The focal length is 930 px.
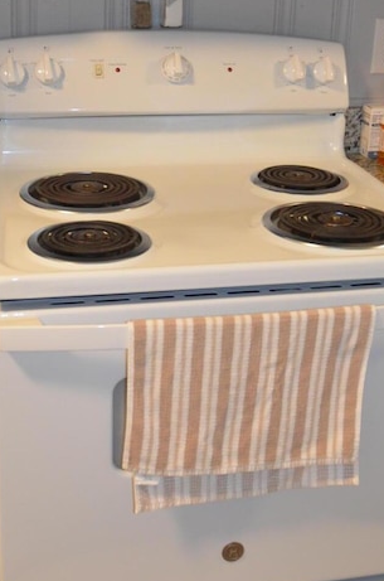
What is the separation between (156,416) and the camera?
138 centimetres

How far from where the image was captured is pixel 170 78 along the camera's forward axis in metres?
1.81

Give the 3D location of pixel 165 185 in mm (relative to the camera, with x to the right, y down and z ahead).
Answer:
(-50, -199, 1760)

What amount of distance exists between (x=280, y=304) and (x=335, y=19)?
0.87 m

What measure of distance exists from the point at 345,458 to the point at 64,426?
435 millimetres

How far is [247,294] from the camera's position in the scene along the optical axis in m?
1.43

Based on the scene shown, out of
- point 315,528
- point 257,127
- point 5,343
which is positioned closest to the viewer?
point 5,343

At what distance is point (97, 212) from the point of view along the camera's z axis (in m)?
1.59

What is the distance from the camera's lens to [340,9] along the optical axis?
6.53ft

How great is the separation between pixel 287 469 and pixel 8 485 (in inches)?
17.0

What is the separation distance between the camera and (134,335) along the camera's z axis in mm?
1332

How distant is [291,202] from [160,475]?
0.56 m

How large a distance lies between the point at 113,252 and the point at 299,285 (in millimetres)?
294

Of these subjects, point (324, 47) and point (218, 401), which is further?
point (324, 47)

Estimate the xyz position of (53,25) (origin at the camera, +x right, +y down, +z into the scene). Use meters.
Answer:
(-0.28, -0.54, 1.86)

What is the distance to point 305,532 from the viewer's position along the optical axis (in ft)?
5.25

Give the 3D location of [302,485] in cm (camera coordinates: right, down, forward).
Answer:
(18, 31, 151)

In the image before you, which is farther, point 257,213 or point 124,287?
point 257,213

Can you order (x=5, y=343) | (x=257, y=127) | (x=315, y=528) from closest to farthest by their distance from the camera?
(x=5, y=343), (x=315, y=528), (x=257, y=127)

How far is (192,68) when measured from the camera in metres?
1.82

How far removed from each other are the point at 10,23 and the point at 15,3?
0.14ft

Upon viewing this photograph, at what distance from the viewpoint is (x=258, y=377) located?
1.40 meters

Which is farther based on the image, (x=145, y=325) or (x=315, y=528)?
(x=315, y=528)
